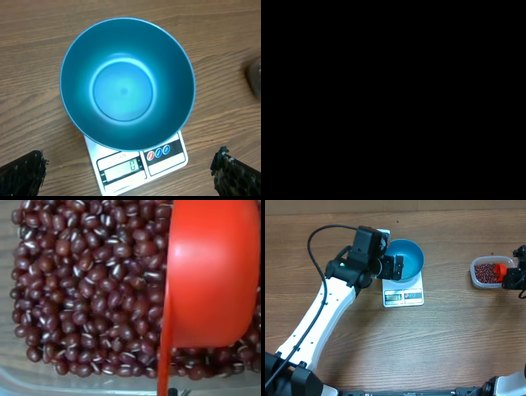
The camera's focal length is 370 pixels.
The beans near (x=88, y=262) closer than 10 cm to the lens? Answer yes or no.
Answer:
no
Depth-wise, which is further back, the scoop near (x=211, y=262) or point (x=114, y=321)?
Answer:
point (x=114, y=321)
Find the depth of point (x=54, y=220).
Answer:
about 17.2 cm
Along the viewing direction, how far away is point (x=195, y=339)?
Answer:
about 12.1 cm
